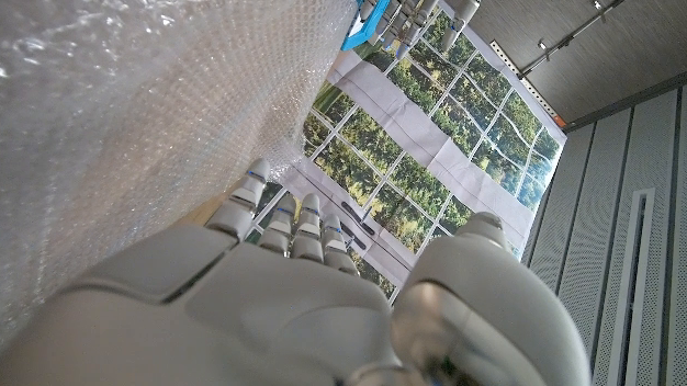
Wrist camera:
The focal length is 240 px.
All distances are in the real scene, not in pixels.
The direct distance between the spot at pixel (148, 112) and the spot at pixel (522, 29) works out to 2182 mm.
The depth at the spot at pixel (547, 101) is 1828 mm.
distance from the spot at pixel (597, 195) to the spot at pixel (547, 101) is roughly 785 mm
